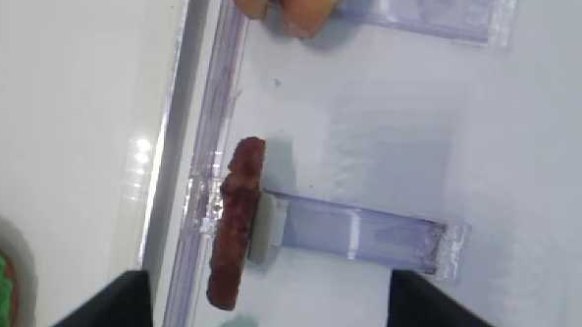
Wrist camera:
How distant is the upright patty @ 234,238 from the gripper fingertips? -> 0.091 meters.
